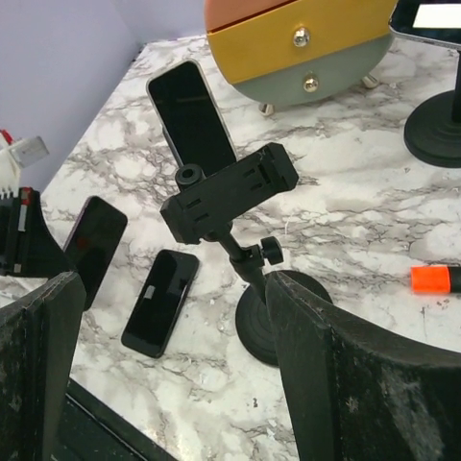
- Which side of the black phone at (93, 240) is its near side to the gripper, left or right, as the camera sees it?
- right
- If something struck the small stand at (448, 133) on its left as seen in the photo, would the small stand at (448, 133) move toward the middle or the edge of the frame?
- the edge
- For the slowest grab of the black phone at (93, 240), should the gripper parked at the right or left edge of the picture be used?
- right
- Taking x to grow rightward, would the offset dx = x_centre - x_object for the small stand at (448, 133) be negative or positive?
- negative
